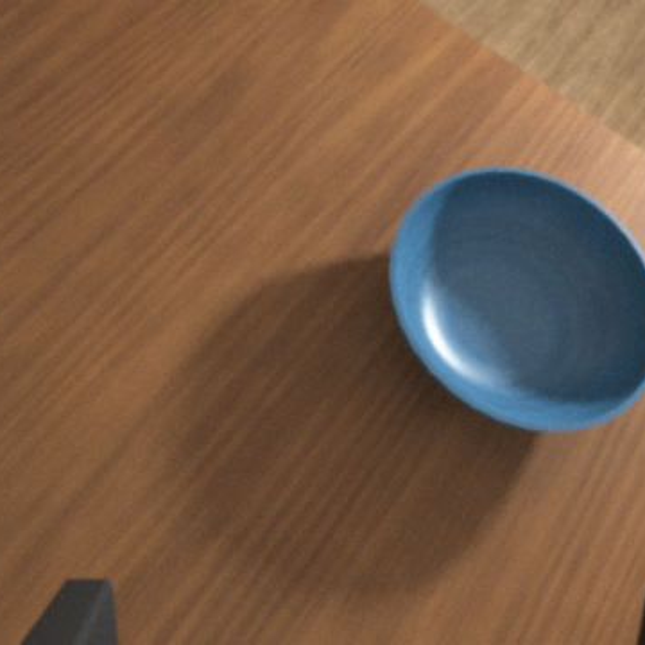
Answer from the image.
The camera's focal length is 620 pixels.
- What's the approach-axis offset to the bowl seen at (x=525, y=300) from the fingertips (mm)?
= 243
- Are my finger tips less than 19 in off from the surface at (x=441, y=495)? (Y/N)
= Y
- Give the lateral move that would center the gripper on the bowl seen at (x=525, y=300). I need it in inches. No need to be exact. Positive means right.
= 4
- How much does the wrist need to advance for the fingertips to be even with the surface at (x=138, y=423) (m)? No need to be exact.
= 0.17
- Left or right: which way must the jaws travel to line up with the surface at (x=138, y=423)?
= left
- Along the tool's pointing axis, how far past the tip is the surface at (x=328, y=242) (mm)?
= 249
